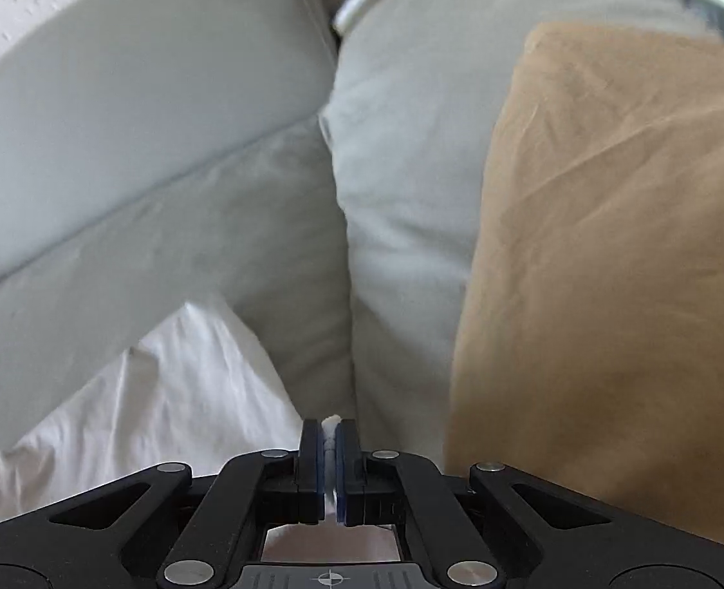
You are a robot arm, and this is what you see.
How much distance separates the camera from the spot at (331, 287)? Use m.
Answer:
It's about 0.374 m away.
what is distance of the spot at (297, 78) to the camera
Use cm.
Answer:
41.2 cm.
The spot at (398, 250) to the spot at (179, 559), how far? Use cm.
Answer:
They're about 28.7 cm apart.
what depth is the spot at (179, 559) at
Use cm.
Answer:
5.6 cm from the camera.
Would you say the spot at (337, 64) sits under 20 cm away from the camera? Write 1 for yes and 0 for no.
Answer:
0
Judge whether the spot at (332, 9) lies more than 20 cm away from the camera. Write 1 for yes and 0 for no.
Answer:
1
